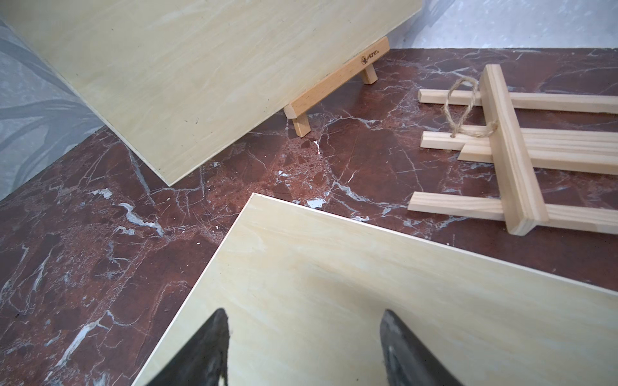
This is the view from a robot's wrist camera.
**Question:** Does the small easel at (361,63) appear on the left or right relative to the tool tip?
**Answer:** Looks like right.

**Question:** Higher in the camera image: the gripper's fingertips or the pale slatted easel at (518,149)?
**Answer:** The pale slatted easel at (518,149) is higher in the camera image.

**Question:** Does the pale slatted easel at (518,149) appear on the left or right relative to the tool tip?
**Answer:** Looks like right.

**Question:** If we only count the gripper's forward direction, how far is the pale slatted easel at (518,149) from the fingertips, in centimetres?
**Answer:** 12.9 cm more.

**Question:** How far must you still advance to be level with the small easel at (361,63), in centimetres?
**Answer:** Something like 29.7 cm.

